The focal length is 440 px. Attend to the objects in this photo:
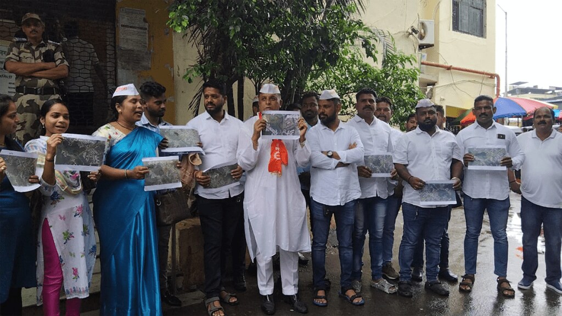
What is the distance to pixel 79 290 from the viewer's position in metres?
3.32

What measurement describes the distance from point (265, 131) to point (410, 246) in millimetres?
2107

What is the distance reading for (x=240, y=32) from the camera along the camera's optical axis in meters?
4.58

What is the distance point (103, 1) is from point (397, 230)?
607 centimetres

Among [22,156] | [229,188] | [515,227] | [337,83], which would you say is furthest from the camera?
[515,227]

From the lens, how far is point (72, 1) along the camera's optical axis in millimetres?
5609

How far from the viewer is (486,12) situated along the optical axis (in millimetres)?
16188

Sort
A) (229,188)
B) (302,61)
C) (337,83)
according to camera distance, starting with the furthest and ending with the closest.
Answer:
1. (337,83)
2. (302,61)
3. (229,188)

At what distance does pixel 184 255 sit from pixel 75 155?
1979mm

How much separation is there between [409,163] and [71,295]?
3414mm

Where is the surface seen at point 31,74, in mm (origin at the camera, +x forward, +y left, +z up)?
(4742, 2670, 890)

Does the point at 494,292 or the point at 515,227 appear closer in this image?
the point at 494,292

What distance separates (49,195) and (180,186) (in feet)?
3.08

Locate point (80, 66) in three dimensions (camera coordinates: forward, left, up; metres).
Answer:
(5.72, 2.58, 1.18)

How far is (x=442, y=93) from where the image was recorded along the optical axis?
15398 mm

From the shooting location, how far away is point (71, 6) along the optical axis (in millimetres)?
5598

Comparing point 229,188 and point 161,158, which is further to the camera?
point 229,188

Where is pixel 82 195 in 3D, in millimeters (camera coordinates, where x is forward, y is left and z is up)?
(3391, 1518, -288)

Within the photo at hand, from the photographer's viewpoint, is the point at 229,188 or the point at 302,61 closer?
the point at 229,188

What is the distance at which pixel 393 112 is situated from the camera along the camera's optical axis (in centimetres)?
686

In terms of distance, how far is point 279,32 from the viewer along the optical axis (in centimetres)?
478

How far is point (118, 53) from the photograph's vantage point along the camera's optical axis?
5.88 meters

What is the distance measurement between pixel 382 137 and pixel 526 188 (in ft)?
5.54
